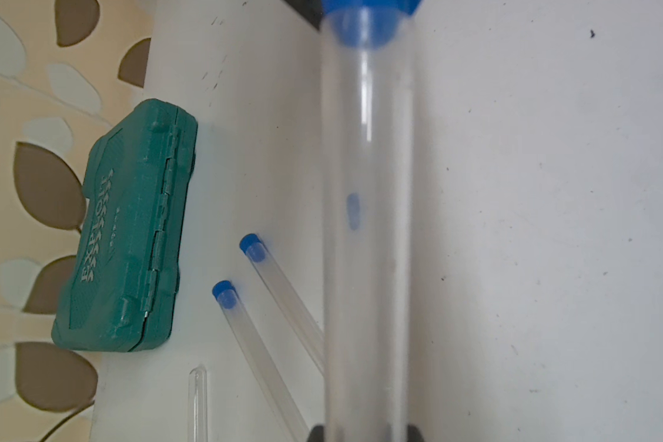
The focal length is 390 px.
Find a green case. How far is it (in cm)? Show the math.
Location: (118, 294)
Edges: (107, 350), (159, 100)
Apparent span = sqrt((159 - 107)^2 + (350 - 100)^2) = 255 px
Actual span ≈ 23.5 cm
Distance from the camera = focal length * actual span / apparent span = 390 * 23.5 / 255 = 35.9 cm
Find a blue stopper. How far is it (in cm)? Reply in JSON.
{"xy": [255, 252], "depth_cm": 31.5}
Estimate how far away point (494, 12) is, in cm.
22.8
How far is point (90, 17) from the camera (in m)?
0.599
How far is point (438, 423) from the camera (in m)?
0.197
